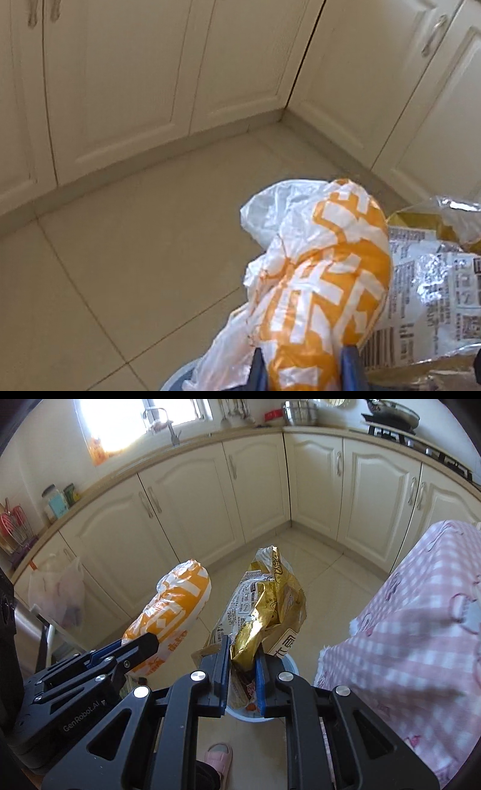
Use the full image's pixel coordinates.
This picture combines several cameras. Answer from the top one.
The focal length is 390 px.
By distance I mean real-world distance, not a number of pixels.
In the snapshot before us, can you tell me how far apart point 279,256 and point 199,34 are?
92.7 centimetres

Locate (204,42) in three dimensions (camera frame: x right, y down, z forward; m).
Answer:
(-0.108, -0.413, 0.983)

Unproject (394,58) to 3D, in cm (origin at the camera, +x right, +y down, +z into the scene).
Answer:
(44.1, -43.2, 104.8)

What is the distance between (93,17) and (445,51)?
0.890m

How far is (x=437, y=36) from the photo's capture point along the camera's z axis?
918mm

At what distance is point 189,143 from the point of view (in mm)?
1238

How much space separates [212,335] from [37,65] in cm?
70.6

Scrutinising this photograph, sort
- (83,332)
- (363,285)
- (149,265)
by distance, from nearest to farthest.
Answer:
(363,285), (83,332), (149,265)

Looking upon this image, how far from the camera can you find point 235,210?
3.670 ft

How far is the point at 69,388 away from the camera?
671 millimetres

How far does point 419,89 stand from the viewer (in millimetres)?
1024

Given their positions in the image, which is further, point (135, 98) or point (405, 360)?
point (135, 98)

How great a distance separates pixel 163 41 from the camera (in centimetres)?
88.7

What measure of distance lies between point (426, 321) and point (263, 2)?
1.044 meters

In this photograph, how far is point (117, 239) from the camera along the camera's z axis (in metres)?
0.966

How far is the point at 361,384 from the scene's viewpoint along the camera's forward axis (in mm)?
89

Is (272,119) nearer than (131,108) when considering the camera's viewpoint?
No

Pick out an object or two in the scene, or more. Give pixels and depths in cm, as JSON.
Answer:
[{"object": "crumpled orange-and-white plastic bag", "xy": [324, 295], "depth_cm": 12.4}]
